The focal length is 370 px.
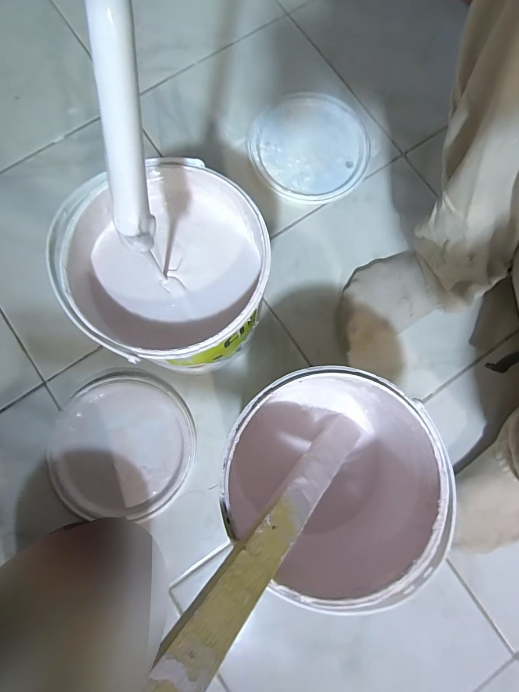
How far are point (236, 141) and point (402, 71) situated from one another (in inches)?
10.90

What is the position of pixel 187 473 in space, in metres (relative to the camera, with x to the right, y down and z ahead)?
(-0.089, 0.159, 0.455)

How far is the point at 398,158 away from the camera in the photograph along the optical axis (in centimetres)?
54.3

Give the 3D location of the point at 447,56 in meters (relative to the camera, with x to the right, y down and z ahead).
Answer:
(0.279, -0.431, 0.545)

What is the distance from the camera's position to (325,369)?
30.3 cm

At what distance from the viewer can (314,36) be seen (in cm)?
58.2

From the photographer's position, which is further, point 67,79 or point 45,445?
point 67,79

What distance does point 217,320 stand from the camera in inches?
14.06

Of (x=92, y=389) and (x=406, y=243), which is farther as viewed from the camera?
(x=406, y=243)

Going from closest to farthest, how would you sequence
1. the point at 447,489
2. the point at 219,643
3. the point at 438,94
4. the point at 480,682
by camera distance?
the point at 219,643 → the point at 447,489 → the point at 480,682 → the point at 438,94

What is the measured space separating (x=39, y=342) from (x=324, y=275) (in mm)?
388

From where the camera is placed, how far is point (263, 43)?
1.899 ft

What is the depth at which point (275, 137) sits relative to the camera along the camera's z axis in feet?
1.754

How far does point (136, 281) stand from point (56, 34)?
1.699ft

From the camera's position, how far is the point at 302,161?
20.96 inches

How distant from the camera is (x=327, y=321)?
0.498 meters

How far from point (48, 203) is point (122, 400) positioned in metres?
0.303

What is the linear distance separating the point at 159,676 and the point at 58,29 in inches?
32.07

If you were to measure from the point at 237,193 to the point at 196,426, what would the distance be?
0.923 ft

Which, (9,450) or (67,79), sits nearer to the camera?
(9,450)

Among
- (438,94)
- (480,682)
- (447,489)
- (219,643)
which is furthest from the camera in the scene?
(438,94)

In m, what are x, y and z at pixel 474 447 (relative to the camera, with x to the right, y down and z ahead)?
(0.279, 0.132, 0.475)

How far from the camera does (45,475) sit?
1.493ft
